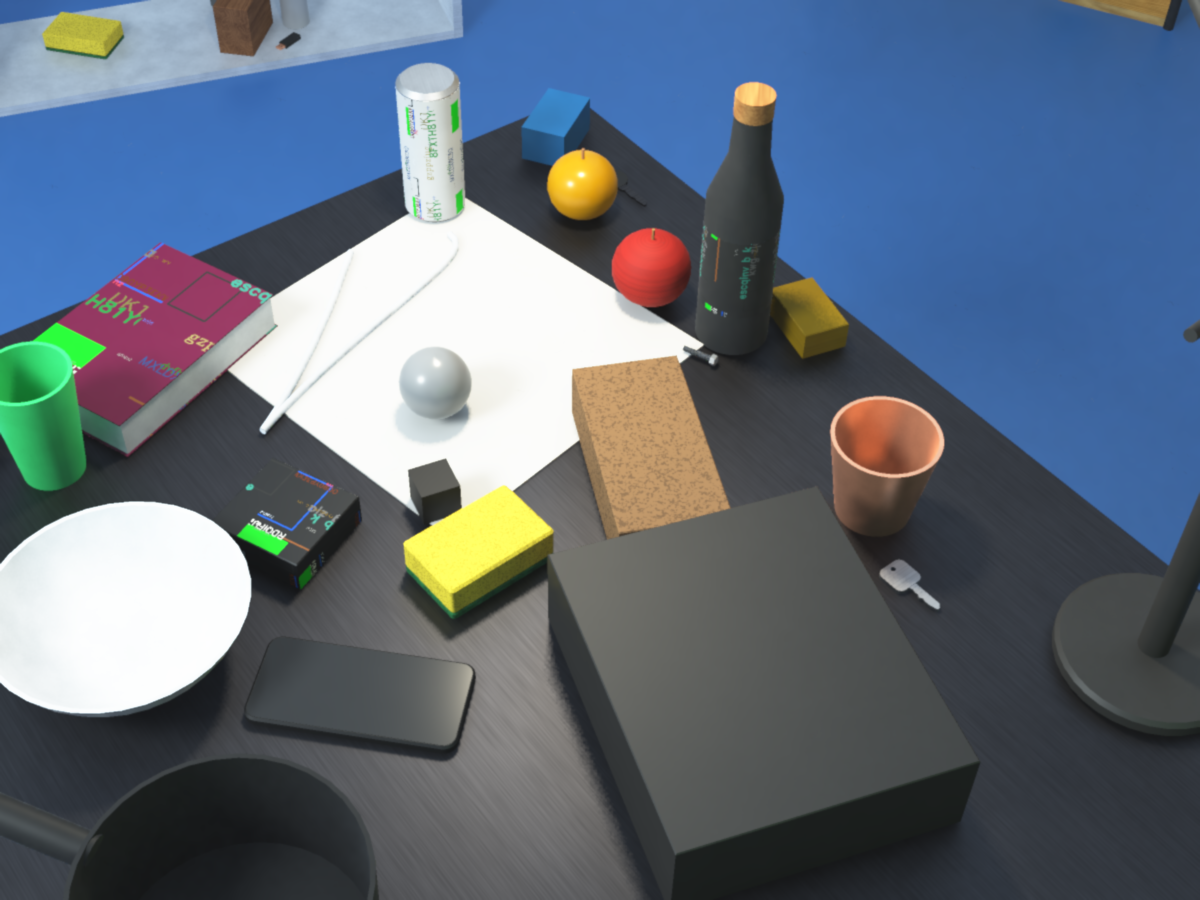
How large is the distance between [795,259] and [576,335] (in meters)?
1.14

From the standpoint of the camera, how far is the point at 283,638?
3.727 ft

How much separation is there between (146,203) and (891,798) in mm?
1828

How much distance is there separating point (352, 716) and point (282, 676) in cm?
5.9

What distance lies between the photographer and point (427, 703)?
43.36 inches

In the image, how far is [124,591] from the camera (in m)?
1.17

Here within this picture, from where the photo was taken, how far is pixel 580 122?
5.026ft

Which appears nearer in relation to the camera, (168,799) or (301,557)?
(168,799)

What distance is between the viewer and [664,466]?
1198 mm

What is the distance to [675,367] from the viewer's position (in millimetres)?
1270

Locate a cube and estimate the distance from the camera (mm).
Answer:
[434,490], 1201 mm

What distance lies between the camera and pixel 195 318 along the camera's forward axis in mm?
1317

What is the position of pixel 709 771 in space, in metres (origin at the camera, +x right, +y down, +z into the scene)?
(0.066, 0.193, 0.997)

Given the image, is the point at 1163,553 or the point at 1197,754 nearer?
the point at 1197,754

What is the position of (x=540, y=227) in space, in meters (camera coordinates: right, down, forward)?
(-0.052, -0.196, 1.462)

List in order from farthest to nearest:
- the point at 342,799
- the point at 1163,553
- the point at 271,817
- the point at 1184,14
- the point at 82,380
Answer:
the point at 1184,14, the point at 1163,553, the point at 82,380, the point at 271,817, the point at 342,799

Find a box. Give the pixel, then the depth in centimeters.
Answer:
[289, 521], 118.4 centimeters

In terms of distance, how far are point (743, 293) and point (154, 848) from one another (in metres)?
0.61

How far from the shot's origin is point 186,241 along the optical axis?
2.44 metres
